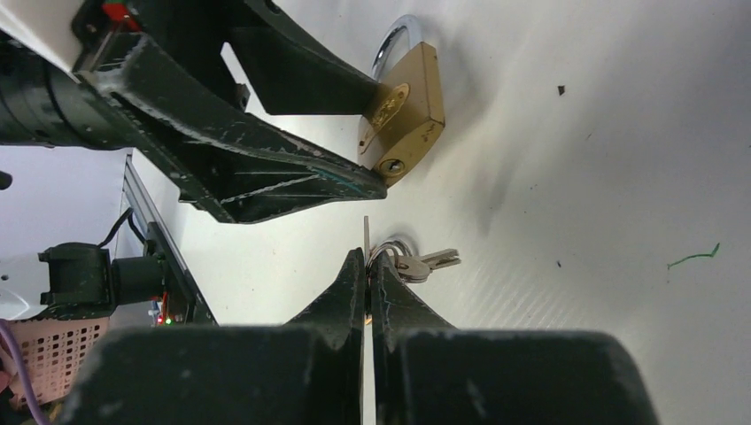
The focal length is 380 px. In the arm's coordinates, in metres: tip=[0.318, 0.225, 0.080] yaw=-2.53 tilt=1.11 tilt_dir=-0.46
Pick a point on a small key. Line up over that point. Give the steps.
Small key: at (415, 267)
Spot straight below the gripper: (442, 249)
Error right in the picture ≈ 0.012 m (as if seen from straight overhead; perspective puts the point's pixel left of the landing spot)
Error up in the picture ≈ -0.005 m
Picture right, in the arm's axes = (cos(yaw), sin(yaw)) = (cos(-2.53), sin(-2.53)) = (-0.819, -0.574)
Picture up, in the arm's axes = (-sin(yaw), cos(yaw)) = (0.574, -0.819)
Move = error right * picture right + error up * picture up = 0.012 * (-0.819, -0.574) + (-0.005) * (0.574, -0.819) = (-0.013, -0.003) m
Goal = tip + move = (0.318, 0.225) + (-0.013, -0.003) = (0.305, 0.222) m
Distance to move = sqrt((-0.013)^2 + (-0.003)^2) = 0.013 m
Already lined up (within 0.02 m)? 0.013 < 0.02, so yes
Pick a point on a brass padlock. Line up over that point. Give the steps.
Brass padlock: at (402, 123)
Spot straight below the gripper: (442, 249)
Error right in the picture ≈ -0.003 m
Error up in the picture ≈ 0.057 m
Picture right, in the arm's axes = (cos(yaw), sin(yaw)) = (cos(-2.53), sin(-2.53)) = (-0.819, -0.574)
Picture up, in the arm's axes = (-sin(yaw), cos(yaw)) = (0.574, -0.819)
Move = error right * picture right + error up * picture up = -0.003 * (-0.819, -0.574) + 0.057 * (0.574, -0.819) = (0.035, -0.045) m
Goal = tip + move = (0.318, 0.225) + (0.035, -0.045) = (0.353, 0.180) m
Distance to move = sqrt(0.035^2 + (-0.045)^2) = 0.057 m
Already lined up (within 0.02 m)? 0.057 >= 0.02, so no
